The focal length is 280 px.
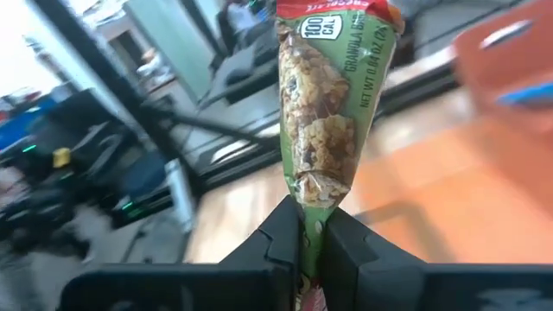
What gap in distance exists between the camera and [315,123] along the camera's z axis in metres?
0.08

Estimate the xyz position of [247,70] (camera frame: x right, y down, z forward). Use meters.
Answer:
(-0.108, -0.313, 1.018)

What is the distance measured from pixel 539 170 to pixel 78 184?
79.5 centimetres

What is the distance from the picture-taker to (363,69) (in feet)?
0.27

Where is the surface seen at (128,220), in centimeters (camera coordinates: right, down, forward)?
(-37.2, 16.0, 69.6)

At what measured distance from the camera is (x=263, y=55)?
104.7 cm

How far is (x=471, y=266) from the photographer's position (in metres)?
0.04

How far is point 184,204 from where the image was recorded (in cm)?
57.3

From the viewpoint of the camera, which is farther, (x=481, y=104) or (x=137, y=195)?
(x=137, y=195)

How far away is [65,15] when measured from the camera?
0.44 metres

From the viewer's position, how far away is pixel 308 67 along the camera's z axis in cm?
8.6

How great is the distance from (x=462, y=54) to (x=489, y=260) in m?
0.31

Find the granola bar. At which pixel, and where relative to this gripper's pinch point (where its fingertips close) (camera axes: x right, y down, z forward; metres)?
(324, 130), offset (0.003, -0.026, -0.026)

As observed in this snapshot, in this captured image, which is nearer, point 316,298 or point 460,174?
point 316,298

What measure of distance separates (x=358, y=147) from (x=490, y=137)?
359 mm

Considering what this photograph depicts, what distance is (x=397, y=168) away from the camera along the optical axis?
1.429ft

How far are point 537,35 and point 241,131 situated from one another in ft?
1.65

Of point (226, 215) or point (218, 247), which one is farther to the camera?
point (226, 215)
